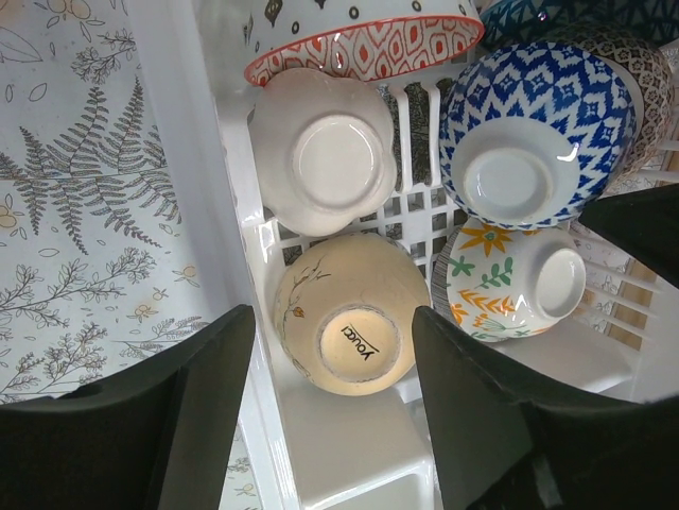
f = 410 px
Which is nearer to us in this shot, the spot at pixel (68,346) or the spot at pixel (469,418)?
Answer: The spot at pixel (469,418)
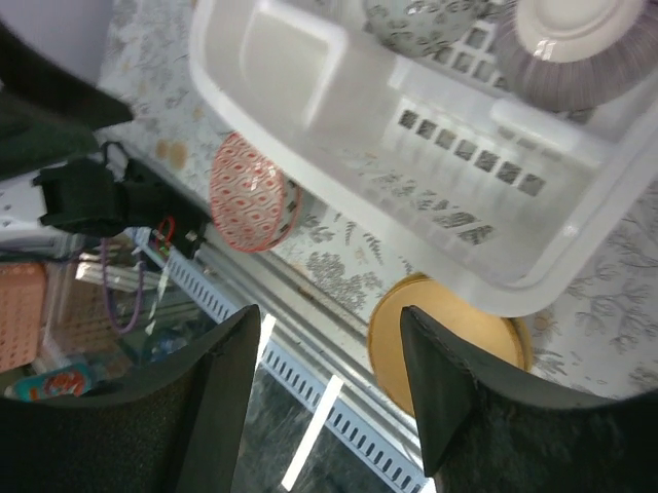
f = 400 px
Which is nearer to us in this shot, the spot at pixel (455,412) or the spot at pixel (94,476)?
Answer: The spot at pixel (94,476)
